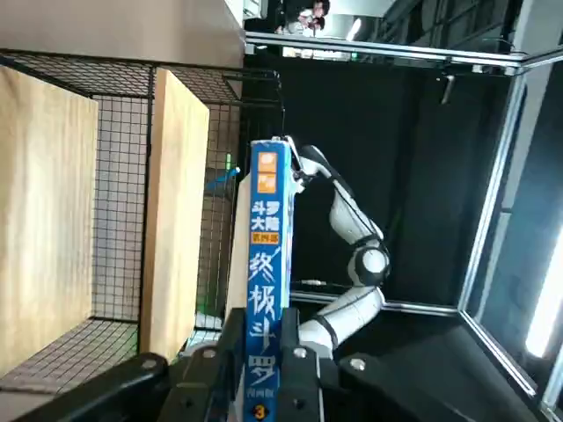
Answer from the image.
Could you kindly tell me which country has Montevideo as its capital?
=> Uruguay
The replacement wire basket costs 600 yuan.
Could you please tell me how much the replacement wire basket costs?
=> The replacement wire basket costs 600 yuan.
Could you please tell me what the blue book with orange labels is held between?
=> Black gripper fingers
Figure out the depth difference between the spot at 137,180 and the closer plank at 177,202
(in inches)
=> How much farther the spot at 137,180 is than the plank at 177,202 from the camera: 8.0 inches.
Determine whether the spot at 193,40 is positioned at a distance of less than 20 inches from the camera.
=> no
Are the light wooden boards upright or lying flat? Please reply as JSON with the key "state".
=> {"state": "upright"}
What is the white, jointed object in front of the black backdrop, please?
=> A robot arm
